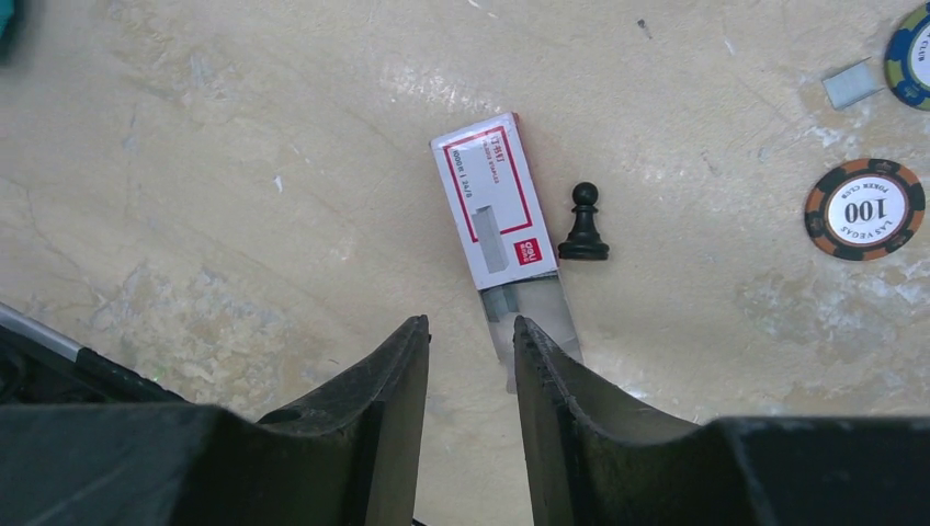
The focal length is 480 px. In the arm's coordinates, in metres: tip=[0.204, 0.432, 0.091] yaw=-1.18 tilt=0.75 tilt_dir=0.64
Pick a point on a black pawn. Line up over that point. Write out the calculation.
Black pawn: pixel (582, 247)
Where the gripper would land: (503, 314)
Error right in the image ≈ 0.034 m
Error up in the image ≈ 0.031 m
Image right, in the arm's axes = (cos(yaw), sin(yaw)) = (cos(-1.18), sin(-1.18)) = (0.381, -0.925)
Image up, in the arm's axes = (-sin(yaw), cos(yaw)) = (0.925, 0.381)
Move = error right × image right + error up × image up = 0.034 × (0.381, -0.925) + 0.031 × (0.925, 0.381) = (0.042, -0.020) m
Goal = tip + move = (0.204, 0.432) + (0.042, -0.020) = (0.246, 0.412) m
Length of the move = √(0.042² + (-0.020)²) = 0.047 m
Lined up to begin with (within 0.02 m)? 0.047 ≥ 0.02, so no
